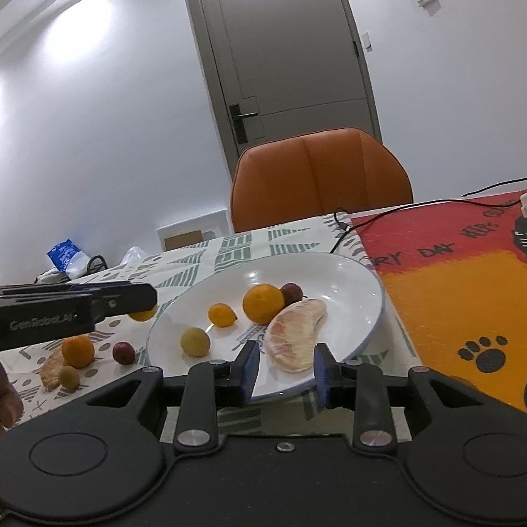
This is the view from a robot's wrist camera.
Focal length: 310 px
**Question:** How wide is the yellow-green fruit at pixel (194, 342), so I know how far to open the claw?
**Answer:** 2.6 cm

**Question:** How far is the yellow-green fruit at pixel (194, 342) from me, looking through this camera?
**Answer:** 25.2 cm

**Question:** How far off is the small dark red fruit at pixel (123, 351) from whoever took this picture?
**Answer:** 27.7 cm

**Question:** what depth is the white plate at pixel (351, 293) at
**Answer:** 26.9 cm

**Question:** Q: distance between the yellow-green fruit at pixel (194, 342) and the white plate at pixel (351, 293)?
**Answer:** 14.2 cm

